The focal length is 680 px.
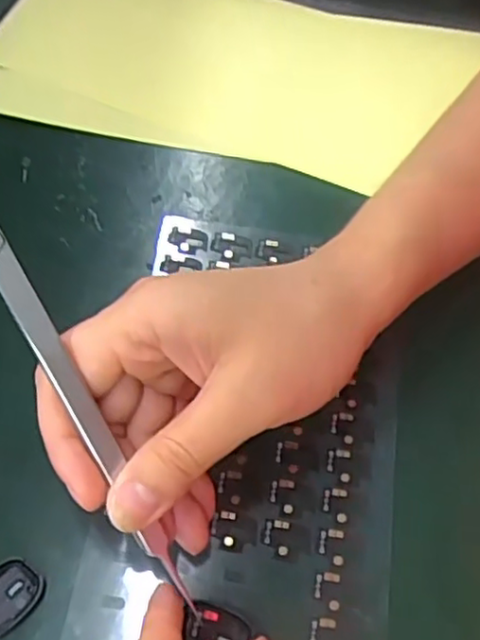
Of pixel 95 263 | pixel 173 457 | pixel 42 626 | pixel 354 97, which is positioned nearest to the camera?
pixel 173 457

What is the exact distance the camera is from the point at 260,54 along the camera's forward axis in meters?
0.42

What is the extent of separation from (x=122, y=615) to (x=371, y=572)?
91 mm

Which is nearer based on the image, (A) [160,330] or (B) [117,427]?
(A) [160,330]

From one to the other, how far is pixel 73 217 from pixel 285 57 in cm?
18.2

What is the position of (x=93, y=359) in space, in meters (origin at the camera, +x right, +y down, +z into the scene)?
(-0.046, 0.013, 0.214)

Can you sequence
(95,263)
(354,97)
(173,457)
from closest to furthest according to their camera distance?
(173,457) → (95,263) → (354,97)

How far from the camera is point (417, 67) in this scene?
408mm

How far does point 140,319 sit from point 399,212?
10.5cm

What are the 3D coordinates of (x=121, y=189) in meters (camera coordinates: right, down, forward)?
(-0.056, -0.062, 0.327)

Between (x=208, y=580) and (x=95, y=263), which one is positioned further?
(x=95, y=263)

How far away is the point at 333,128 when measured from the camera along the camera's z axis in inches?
18.38

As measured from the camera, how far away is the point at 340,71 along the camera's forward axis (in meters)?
0.42

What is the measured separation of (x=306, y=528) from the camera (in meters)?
0.25

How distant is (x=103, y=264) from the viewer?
305 millimetres

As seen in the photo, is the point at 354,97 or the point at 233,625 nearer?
the point at 233,625

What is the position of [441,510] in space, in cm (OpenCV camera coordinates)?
(7.7, 7.3, 26.0)

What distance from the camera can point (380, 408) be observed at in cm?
27.8

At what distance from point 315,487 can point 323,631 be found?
0.169 ft

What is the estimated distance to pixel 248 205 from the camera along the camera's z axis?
328 millimetres

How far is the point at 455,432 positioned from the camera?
0.920 feet

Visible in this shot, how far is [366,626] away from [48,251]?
0.666ft
